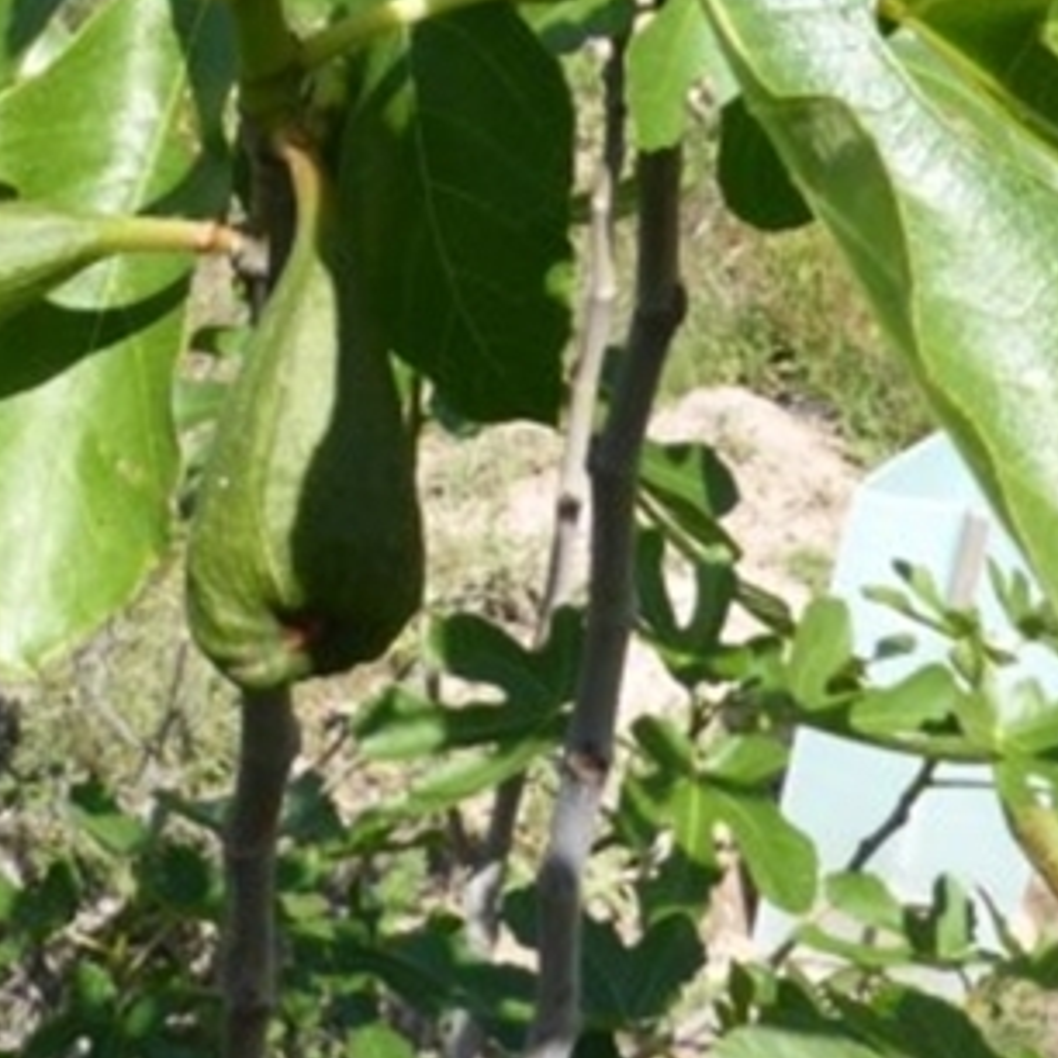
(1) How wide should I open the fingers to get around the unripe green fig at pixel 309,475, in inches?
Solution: approximately 1.3 in
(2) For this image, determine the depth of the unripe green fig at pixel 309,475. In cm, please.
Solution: approximately 57.3 cm
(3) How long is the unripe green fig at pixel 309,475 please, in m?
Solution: approximately 0.078 m
